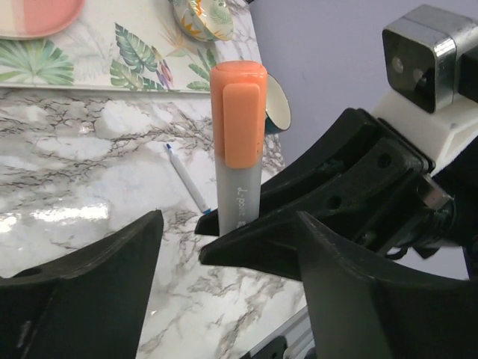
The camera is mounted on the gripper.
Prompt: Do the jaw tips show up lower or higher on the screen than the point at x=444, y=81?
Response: lower

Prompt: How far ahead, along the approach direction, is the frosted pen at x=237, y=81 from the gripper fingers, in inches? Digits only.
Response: 0.8

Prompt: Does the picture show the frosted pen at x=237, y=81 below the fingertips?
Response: no

